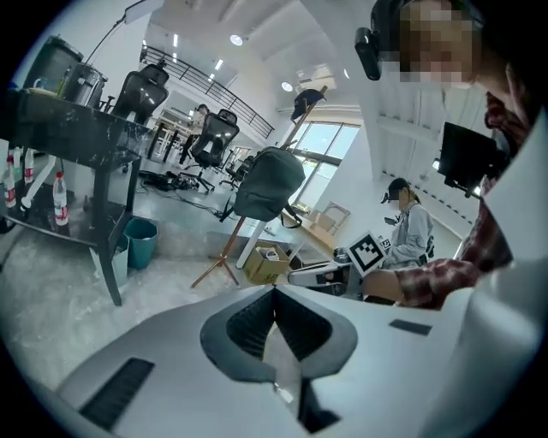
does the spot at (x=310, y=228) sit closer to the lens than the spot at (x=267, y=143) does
Yes

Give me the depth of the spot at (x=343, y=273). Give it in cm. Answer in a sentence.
Relative to the camera, the spot at (x=343, y=273) sits at a depth of 23 centimetres.

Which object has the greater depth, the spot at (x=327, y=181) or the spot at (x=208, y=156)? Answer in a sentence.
Between the spot at (x=327, y=181) and the spot at (x=208, y=156), the greater distance from the camera belongs to the spot at (x=327, y=181).

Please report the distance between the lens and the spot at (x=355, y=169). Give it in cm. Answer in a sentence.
In camera coordinates, the spot at (x=355, y=169) has a depth of 342 centimetres.

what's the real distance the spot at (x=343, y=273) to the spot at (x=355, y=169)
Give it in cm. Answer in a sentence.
The spot at (x=343, y=273) and the spot at (x=355, y=169) are 433 centimetres apart.

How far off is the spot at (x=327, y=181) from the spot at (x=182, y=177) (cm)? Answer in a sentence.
The Euclidean distance from the spot at (x=182, y=177) to the spot at (x=327, y=181) measures 431 centimetres.

